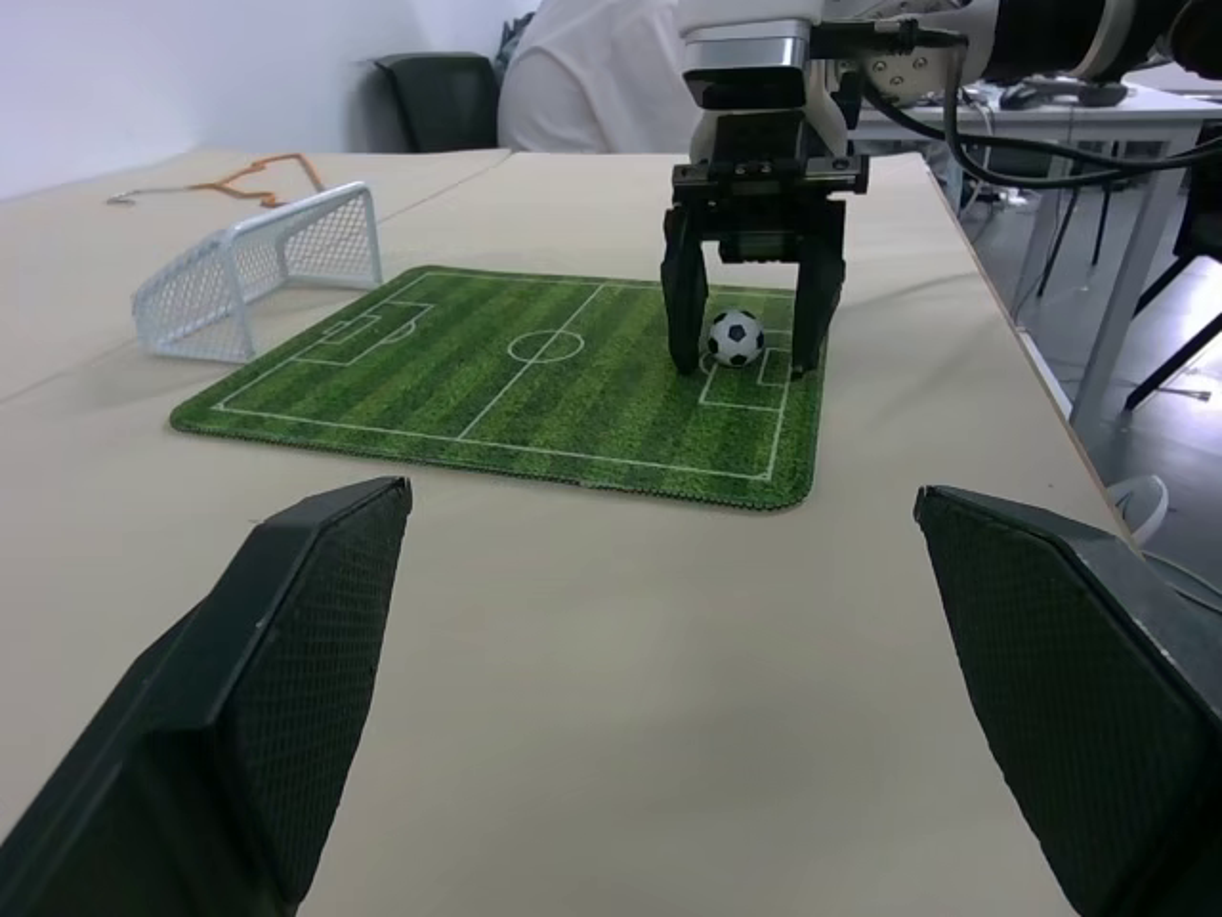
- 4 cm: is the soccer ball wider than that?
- No.
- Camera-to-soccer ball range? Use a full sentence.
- The camera sees the soccer ball at a depth of 30.8 cm.
